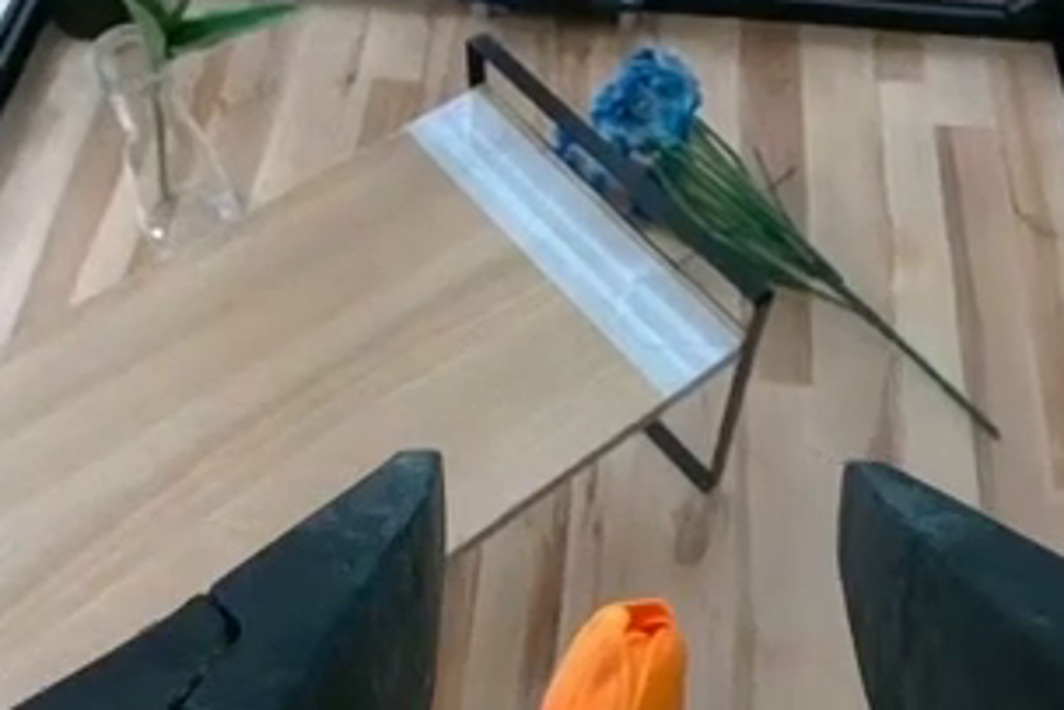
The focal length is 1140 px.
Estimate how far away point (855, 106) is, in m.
0.77
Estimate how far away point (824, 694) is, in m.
0.56
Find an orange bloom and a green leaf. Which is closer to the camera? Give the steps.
Orange bloom: at (614, 683), depth ≈ 28.6 cm
Green leaf: at (225, 26), depth ≈ 53.0 cm
Depths: 28.6 < 53.0
Closer: orange bloom
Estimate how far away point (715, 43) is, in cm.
80.7
